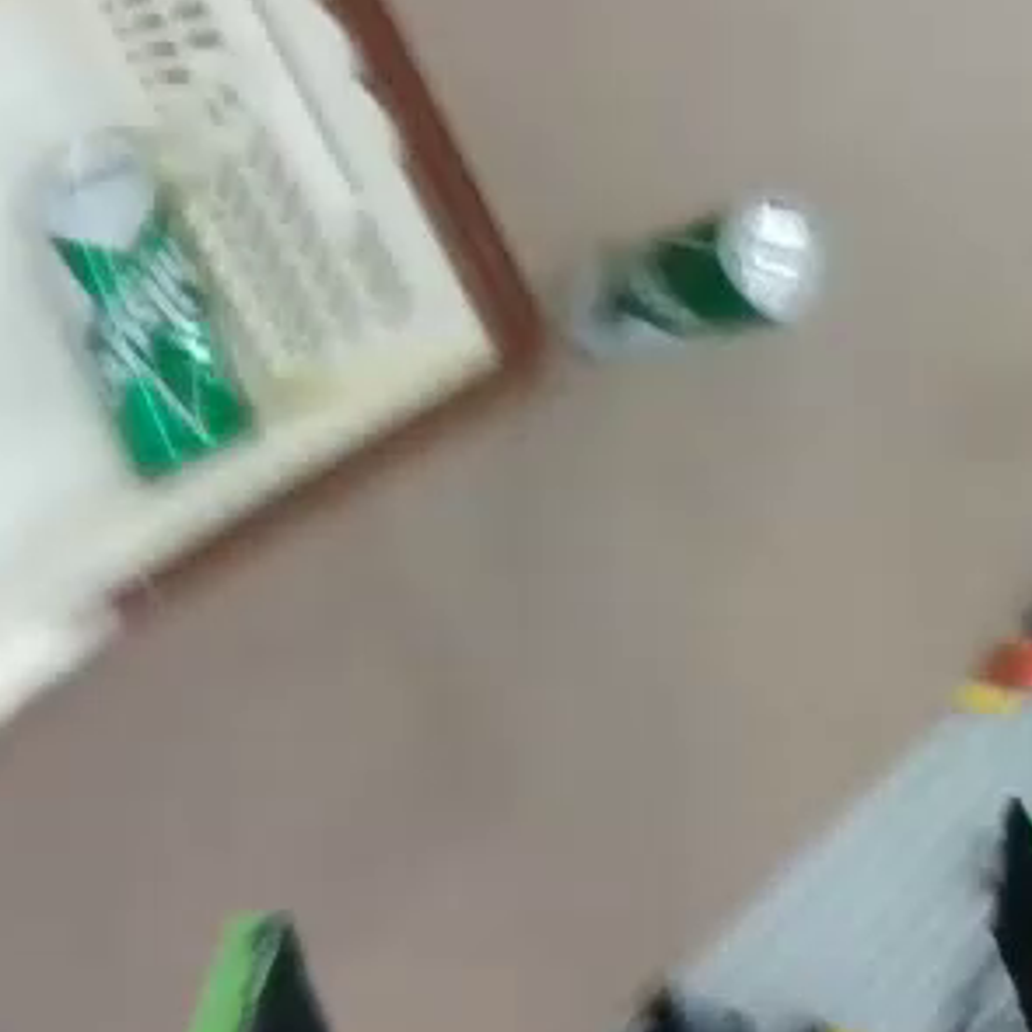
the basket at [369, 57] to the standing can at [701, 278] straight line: 213 millimeters.
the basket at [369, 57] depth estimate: 333 millimeters.
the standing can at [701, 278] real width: 50 millimeters.
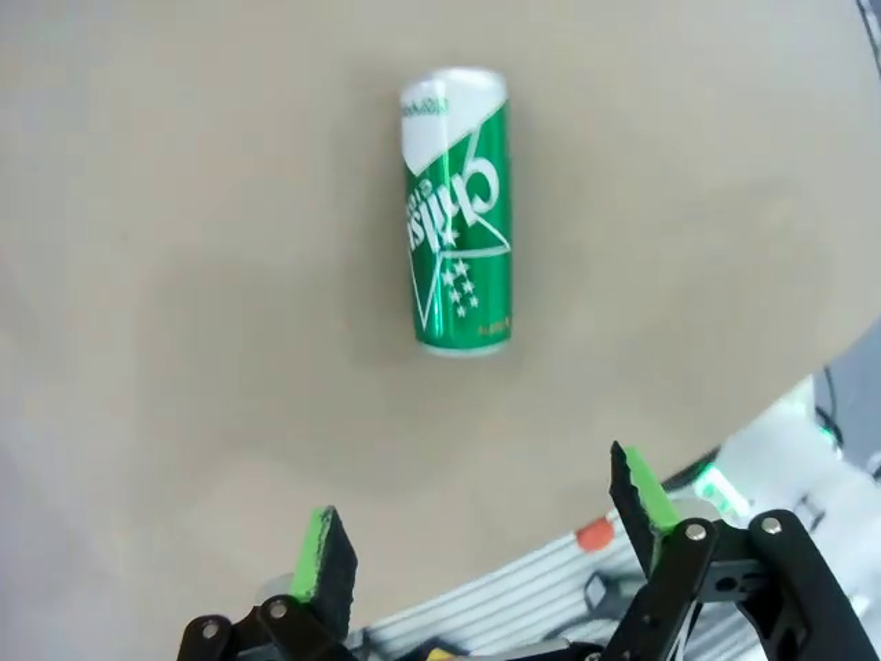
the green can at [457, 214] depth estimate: 222 millimeters.
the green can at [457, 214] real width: 50 millimeters.
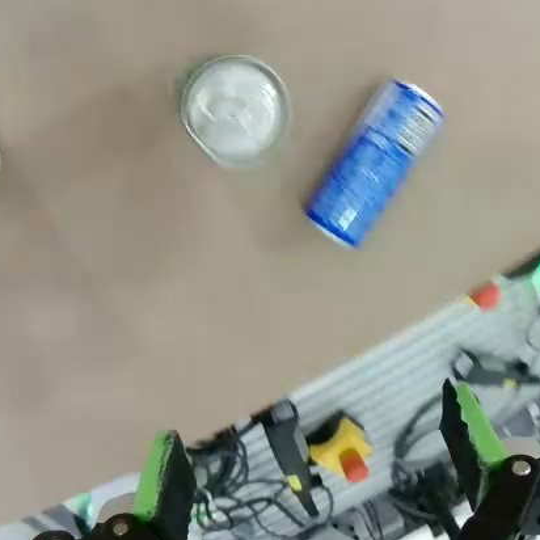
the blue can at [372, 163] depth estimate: 347 millimeters.
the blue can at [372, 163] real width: 55 millimeters.
